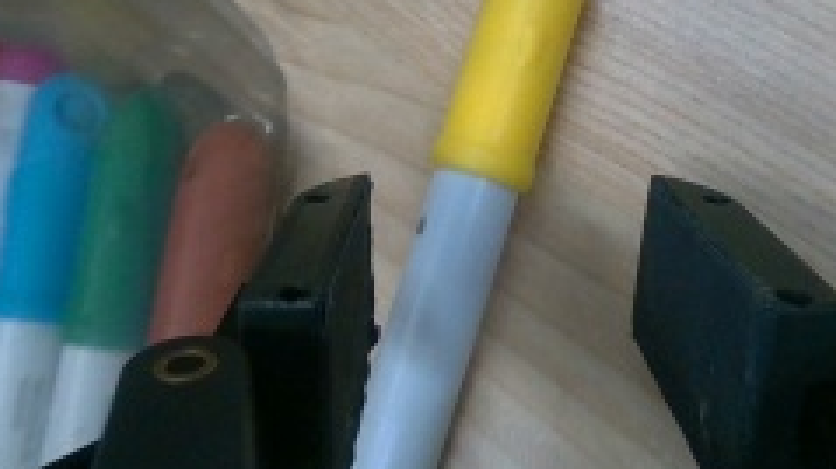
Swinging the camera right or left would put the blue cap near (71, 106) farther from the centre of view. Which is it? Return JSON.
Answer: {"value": "right"}
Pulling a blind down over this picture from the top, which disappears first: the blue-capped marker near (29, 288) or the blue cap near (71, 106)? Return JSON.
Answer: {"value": "the blue cap"}
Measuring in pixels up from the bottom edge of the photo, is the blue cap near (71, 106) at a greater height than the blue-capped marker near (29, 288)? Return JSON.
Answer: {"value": "yes"}
